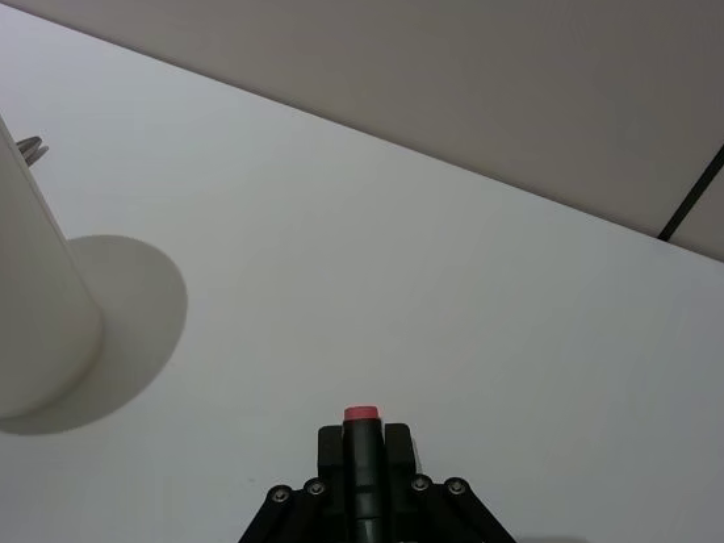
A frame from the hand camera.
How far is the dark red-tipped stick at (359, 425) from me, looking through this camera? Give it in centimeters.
Roughly 16.7 cm.

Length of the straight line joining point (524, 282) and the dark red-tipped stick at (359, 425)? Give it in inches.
It comes to 4.5 in.

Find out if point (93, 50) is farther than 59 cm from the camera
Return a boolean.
false

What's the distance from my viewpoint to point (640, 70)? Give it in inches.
The camera is 7.9 in from point (640, 70).

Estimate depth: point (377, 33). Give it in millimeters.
I'd estimate 248 mm.

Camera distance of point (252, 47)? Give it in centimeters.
Close to 29.6 cm.

